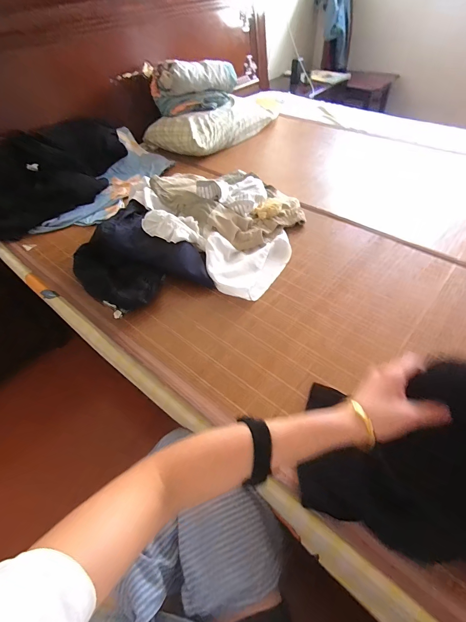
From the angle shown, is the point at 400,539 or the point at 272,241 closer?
the point at 400,539

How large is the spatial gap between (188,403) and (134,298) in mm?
311

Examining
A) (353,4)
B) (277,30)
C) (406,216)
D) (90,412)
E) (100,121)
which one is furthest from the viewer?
(353,4)

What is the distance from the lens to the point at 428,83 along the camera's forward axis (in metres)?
2.117

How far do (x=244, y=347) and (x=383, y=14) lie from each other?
8.490 feet

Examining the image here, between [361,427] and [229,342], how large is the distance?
1.202 feet

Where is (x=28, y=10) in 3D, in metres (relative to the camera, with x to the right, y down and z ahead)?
(-0.698, -1.025, 1.045)

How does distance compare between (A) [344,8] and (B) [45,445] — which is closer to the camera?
(B) [45,445]

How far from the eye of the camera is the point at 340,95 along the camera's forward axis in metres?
2.076

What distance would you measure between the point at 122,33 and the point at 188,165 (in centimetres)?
65.7

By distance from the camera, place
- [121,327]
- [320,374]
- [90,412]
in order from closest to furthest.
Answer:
[320,374] < [121,327] < [90,412]

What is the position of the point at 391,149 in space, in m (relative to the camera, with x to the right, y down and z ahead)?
(0.679, -0.692, 1.312)

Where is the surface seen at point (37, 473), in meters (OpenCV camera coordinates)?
(-0.764, 0.636, 1.197)

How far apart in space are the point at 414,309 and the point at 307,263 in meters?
0.281

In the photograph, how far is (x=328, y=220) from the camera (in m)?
0.959

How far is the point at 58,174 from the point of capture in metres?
1.067

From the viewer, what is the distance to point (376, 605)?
442 mm

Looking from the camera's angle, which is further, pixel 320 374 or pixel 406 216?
pixel 406 216

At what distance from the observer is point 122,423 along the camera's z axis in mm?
1350

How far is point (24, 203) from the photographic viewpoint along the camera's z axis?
99.5cm

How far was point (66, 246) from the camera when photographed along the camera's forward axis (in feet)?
2.973

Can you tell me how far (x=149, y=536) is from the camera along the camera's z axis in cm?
29.0

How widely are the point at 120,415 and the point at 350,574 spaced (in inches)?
44.12
